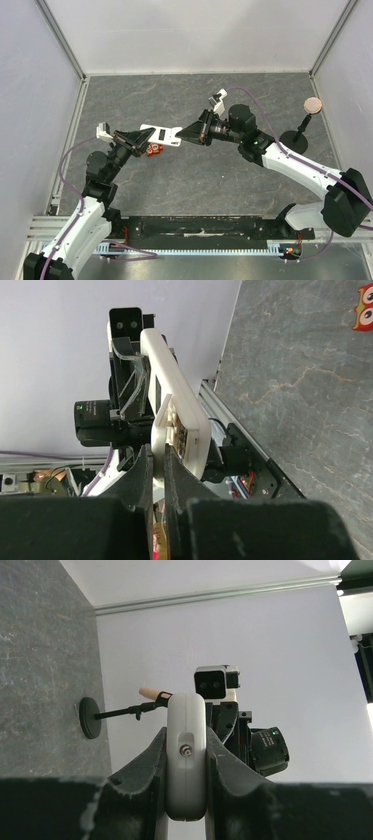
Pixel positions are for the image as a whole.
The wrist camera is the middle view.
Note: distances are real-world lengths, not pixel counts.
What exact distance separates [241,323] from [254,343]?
0.07m

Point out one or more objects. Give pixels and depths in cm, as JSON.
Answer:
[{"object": "remote", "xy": [179, 396], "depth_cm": 14.7}]

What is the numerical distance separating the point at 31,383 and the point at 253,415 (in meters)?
0.56

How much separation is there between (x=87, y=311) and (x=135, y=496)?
619mm

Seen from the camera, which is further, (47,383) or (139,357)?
(47,383)

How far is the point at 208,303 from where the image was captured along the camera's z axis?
0.66 meters

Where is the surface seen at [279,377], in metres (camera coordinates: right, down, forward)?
(0.163, -0.075, 0.465)

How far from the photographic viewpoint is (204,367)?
2.486 feet

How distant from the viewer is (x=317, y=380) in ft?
1.27

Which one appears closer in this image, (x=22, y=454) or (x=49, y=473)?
(x=22, y=454)

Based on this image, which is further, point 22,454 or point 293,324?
point 22,454

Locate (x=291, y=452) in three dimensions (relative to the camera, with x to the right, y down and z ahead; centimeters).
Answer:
(17.3, 5.4, 43.7)

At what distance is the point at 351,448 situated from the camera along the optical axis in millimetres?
340

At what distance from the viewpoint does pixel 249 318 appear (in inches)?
21.58

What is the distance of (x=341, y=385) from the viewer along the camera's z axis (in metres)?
0.35

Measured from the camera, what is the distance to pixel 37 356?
59.6cm

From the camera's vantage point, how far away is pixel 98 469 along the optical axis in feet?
2.64

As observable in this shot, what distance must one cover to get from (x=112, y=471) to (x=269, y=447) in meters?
0.29
